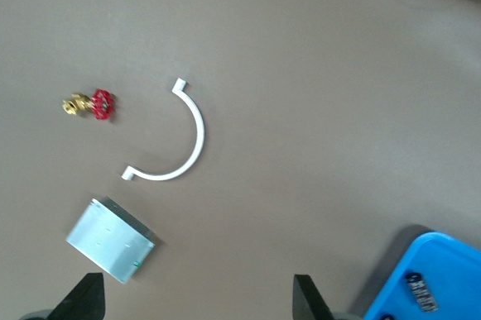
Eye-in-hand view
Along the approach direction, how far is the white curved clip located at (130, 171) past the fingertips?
The white curved clip located at (130, 171) is 39.5 cm ahead.
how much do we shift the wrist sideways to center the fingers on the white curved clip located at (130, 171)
Best guess: 14.3 cm to the left.
